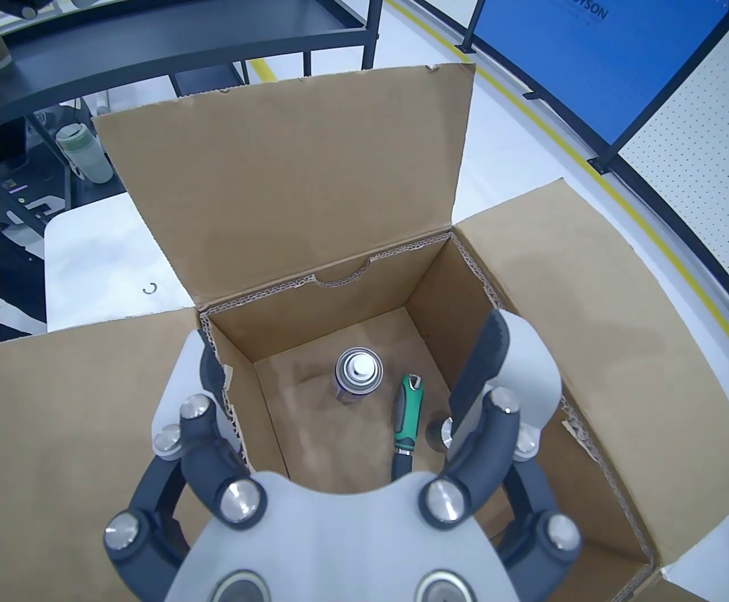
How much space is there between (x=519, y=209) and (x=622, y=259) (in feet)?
0.32

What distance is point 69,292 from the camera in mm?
358

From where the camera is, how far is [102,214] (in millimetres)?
419

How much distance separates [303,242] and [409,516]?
181 mm

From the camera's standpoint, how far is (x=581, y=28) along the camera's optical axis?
147.3 cm

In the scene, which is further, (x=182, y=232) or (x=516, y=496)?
(x=182, y=232)

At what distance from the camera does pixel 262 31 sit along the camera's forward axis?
0.47m

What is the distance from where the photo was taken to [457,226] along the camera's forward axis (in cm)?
25.3

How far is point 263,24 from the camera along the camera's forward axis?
0.48 metres

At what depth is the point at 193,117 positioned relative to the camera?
134 mm

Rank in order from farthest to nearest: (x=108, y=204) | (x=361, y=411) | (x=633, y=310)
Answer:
1. (x=108, y=204)
2. (x=361, y=411)
3. (x=633, y=310)

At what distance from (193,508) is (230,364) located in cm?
10.1

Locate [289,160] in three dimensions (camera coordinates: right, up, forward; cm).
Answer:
(-4.3, 8.7, 16.6)

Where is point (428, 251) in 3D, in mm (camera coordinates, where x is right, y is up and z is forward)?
(67, 48, 262)

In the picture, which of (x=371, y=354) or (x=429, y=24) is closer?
(x=371, y=354)

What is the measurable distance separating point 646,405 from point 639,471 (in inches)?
1.88

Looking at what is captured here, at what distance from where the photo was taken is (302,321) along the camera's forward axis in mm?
293

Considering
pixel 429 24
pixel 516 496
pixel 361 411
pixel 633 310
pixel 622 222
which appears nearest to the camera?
pixel 516 496

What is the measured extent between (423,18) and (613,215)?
228.2 centimetres

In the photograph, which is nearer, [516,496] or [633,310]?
[516,496]

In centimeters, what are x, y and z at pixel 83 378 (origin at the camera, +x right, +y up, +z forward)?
(-16.4, -4.5, 15.7)

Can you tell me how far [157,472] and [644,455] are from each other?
11.33 inches

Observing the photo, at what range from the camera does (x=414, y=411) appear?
0.31 metres
